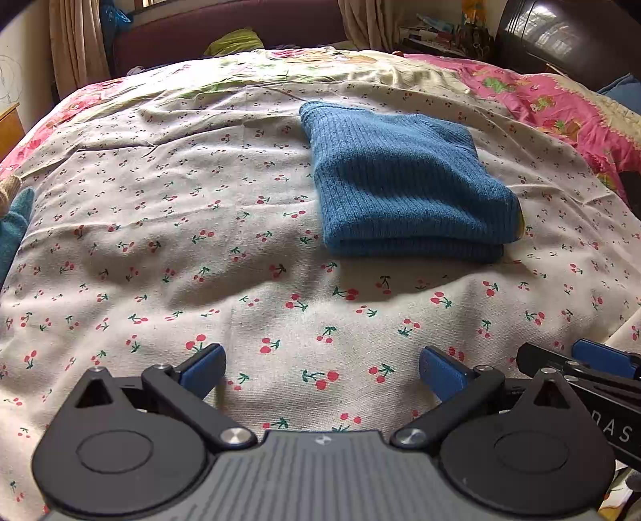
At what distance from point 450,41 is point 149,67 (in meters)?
1.920

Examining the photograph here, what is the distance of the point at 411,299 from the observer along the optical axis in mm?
186

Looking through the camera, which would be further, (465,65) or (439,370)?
(465,65)

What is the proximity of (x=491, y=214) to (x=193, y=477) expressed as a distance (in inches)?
9.80

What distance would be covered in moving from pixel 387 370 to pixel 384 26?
2.000 meters

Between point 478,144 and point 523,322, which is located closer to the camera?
point 523,322

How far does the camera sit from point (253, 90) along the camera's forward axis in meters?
0.461

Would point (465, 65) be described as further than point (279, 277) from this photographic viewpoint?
Yes

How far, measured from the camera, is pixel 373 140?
24.7 centimetres

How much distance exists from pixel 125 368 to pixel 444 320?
200mm

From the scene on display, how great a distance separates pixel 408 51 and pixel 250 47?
3.005 ft

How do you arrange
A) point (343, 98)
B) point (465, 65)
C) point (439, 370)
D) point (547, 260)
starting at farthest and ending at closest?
point (465, 65) → point (343, 98) → point (547, 260) → point (439, 370)

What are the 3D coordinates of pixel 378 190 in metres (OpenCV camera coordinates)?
(0.045, -0.070, 0.230)

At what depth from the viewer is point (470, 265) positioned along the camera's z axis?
8.89 inches

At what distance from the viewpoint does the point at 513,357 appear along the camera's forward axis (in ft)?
0.529

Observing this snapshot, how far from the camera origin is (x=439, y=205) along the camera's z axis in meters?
0.218

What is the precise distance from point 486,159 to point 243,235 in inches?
12.24

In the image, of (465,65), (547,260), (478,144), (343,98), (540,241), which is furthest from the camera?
(465,65)

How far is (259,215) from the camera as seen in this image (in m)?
0.244

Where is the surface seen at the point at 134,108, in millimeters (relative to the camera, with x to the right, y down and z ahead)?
(-389, -348, 453)

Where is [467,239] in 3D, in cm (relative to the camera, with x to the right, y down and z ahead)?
(11.6, -3.0, 21.8)

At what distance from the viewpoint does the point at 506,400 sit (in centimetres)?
7.5

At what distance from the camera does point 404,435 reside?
58 mm
